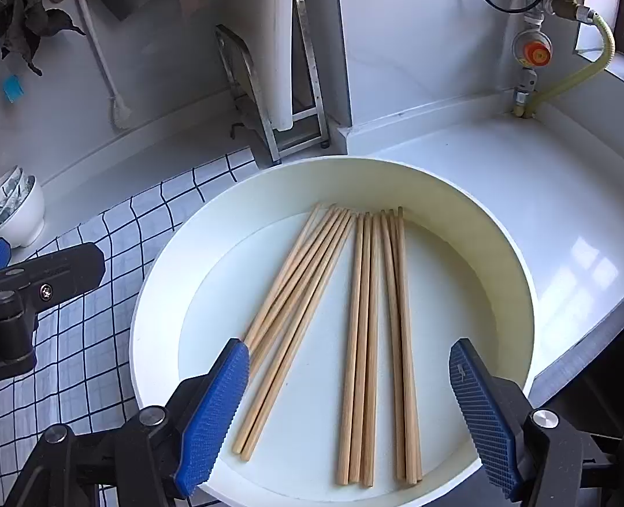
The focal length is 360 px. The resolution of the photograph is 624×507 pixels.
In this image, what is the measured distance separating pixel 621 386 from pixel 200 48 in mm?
748

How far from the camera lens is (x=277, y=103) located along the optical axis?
354 mm

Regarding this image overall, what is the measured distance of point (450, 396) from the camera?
223 mm

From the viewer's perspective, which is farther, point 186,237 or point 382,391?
point 186,237

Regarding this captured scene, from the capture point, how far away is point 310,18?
34.1 cm

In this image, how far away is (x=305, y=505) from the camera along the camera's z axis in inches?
7.10

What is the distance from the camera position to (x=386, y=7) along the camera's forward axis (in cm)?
31.1

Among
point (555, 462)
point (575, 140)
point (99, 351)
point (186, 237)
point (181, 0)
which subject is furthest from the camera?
point (575, 140)

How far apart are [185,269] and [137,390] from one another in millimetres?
124

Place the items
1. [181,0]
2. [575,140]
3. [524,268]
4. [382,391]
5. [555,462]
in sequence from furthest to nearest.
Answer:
[575,140] > [181,0] > [382,391] > [524,268] > [555,462]

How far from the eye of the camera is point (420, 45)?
1.183ft

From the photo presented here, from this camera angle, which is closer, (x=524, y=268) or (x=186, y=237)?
(x=524, y=268)

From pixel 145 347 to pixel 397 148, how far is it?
373mm

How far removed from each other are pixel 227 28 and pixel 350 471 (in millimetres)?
511

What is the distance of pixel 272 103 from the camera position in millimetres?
356

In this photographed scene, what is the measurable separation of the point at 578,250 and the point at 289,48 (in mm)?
366

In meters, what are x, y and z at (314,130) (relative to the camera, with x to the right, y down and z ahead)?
(0.001, -0.163, 0.451)

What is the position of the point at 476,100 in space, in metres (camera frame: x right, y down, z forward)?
(0.231, -0.223, 0.437)

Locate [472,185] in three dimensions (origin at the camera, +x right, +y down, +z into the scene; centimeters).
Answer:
(18.6, -8.1, 38.0)

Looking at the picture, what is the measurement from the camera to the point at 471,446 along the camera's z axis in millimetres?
185

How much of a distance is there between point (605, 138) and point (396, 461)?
476 mm

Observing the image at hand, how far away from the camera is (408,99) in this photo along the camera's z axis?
41.2cm

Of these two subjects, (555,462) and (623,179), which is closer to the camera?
(555,462)
